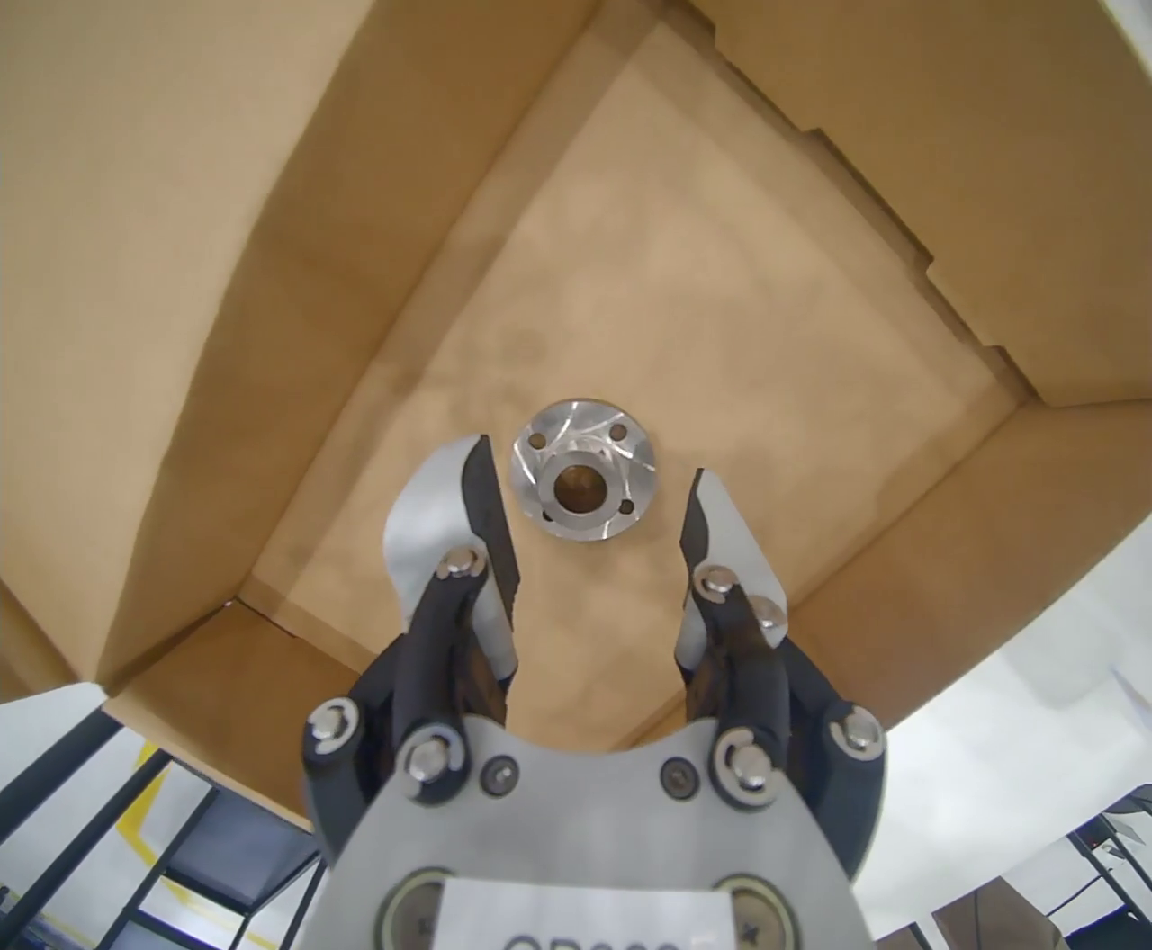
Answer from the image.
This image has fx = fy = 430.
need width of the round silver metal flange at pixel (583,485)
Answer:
About 5.3 cm.
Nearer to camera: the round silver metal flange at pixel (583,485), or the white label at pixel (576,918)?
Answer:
The white label.
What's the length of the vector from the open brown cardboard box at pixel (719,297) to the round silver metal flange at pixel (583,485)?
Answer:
About 8.0 cm.
